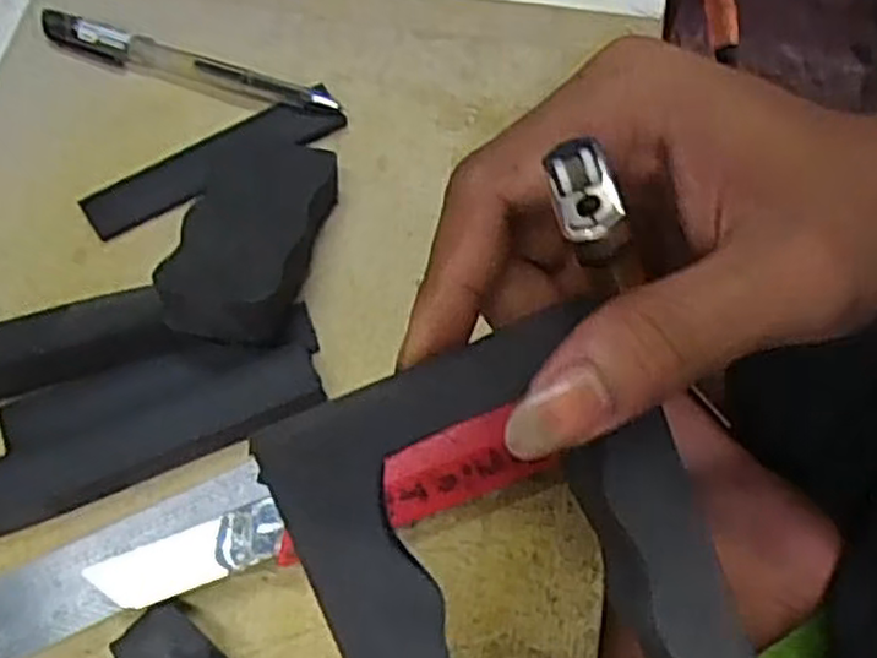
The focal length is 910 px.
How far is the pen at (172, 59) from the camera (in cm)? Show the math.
Edge pixels: (41, 25), (342, 112)
True size parallel to the image plane ≈ 13.2 cm
Size in pixels = √((342 − 41)² + (112 − 25)²) = 313 px
Depth = focal length × true size / size in pixels = 910 × 13.2 / 313 = 38.4 cm
